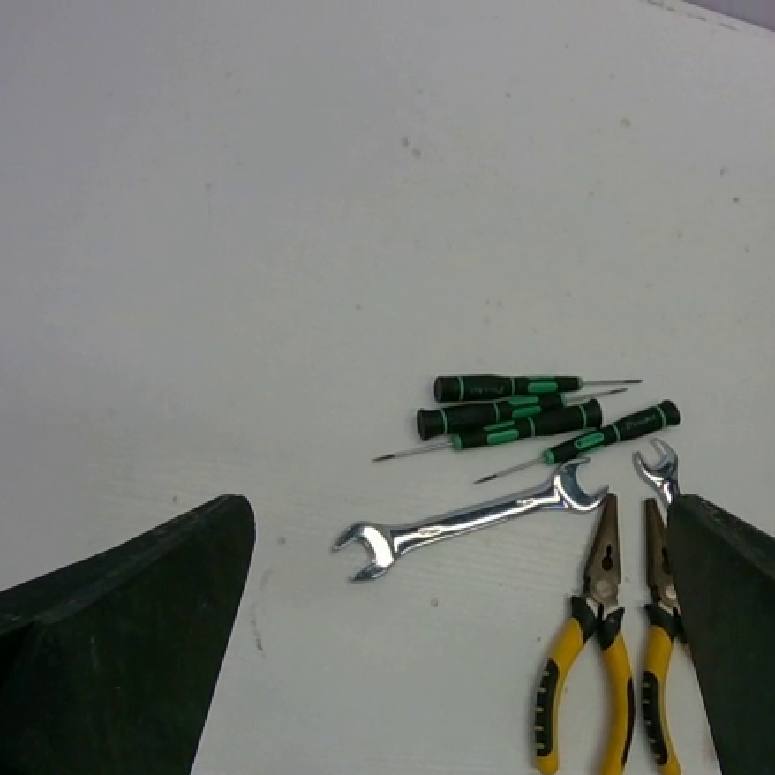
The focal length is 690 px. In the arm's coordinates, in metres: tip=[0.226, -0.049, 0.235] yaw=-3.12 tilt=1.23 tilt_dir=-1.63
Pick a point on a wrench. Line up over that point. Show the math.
Wrench: pixel (387, 542)
Going straight down, the gripper lands at: (367, 608)
Gap right in the image ≈ 0.010 m
Gap up in the image ≈ 0.036 m
Image right, in the arm's axes = (cos(yaw), sin(yaw)) = (cos(-3.12), sin(-3.12)) = (-1.000, -0.022)
Image up, in the arm's axes = (-sin(yaw), cos(yaw)) = (0.022, -1.000)
Move = gap right × image right + gap up × image up = 0.010 × (-1.000, -0.022) + 0.036 × (0.022, -1.000) = (-0.009, -0.036) m
New position = tip + move = (0.226, -0.049) + (-0.009, -0.036) = (0.217, -0.085) m
Length of the move = √((-0.009)² + (-0.036)²) = 0.037 m
Lined up before moving (within 0.02 m)? 0.037 ≥ 0.02, so no
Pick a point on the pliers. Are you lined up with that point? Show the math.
Pliers: pixel (588, 622)
Going straight down, the gripper lands at: (367, 608)
Gap right in the image ≈ 0.127 m
Gap up in the image ≈ -0.006 m
Image right, in the arm's axes = (cos(yaw), sin(yaw)) = (cos(-3.12), sin(-3.12)) = (-1.000, -0.022)
Image up, in the arm's axes = (-sin(yaw), cos(yaw)) = (0.022, -1.000)
Move = gap right × image right + gap up × image up = 0.127 × (-1.000, -0.022) + (-0.006) × (0.022, -1.000) = (-0.127, 0.003) m
New position = tip + move = (0.226, -0.049) + (-0.127, 0.003) = (0.099, -0.046) m
Length of the move = √((-0.127)² + 0.003²) = 0.127 m
Lined up (within 0.02 m)? 0.127 ≥ 0.02, so no
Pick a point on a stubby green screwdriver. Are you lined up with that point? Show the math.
Stubby green screwdriver: pixel (662, 415)
Going straight down, the gripper lands at: (367, 608)
Gap right in the image ≈ 0.184 m
Gap up in the image ≈ 0.125 m
Image right, in the arm's axes = (cos(yaw), sin(yaw)) = (cos(-3.12), sin(-3.12)) = (-1.000, -0.022)
Image up, in the arm's axes = (-sin(yaw), cos(yaw)) = (0.022, -1.000)
Move = gap right × image right + gap up × image up = 0.184 × (-1.000, -0.022) + 0.125 × (0.022, -1.000) = (-0.181, -0.129) m
New position = tip + move = (0.226, -0.049) + (-0.181, -0.129) = (0.045, -0.178) m
Length of the move = √((-0.181)² + (-0.129)²) = 0.222 m
Lined up (within 0.02 m)? 0.222 ≥ 0.02, so no
